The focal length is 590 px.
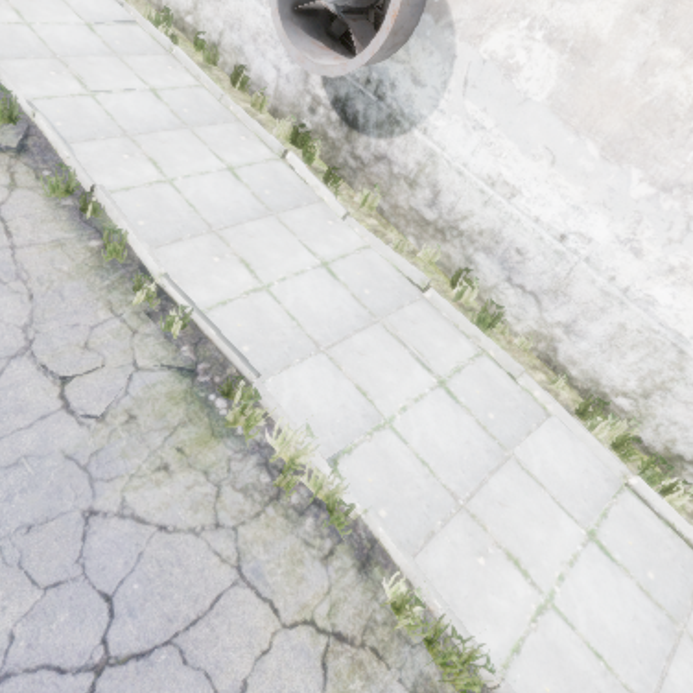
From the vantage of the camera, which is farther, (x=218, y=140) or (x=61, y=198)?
(x=218, y=140)

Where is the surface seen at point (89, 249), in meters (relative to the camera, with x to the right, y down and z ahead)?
(-2.71, -1.02, 5.86)

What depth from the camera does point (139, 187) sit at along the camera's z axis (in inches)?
267

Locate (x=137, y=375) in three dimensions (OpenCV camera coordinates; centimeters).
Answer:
(-190, 24, 521)

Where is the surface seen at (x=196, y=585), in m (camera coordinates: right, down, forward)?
(-1.11, 1.69, 4.40)

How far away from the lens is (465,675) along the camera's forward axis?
474 cm

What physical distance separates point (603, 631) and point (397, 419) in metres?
2.44

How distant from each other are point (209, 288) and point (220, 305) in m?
0.25

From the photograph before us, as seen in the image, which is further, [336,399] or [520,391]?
[520,391]

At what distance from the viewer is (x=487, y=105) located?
7014 millimetres

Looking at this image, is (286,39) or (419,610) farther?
(286,39)

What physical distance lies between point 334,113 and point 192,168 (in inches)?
93.6

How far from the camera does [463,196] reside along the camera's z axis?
7666mm

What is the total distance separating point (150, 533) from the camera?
4.46 m

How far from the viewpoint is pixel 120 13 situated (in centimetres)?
932

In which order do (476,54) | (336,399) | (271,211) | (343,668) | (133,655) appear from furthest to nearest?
1. (271,211)
2. (476,54)
3. (336,399)
4. (343,668)
5. (133,655)

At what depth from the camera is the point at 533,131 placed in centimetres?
681

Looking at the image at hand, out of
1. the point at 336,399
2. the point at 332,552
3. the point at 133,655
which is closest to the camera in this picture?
the point at 133,655

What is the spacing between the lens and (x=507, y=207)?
7.36m

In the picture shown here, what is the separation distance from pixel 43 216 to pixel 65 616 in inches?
155

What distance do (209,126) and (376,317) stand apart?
3.94 metres

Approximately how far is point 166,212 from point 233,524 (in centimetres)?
375

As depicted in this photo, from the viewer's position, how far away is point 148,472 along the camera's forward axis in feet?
15.5
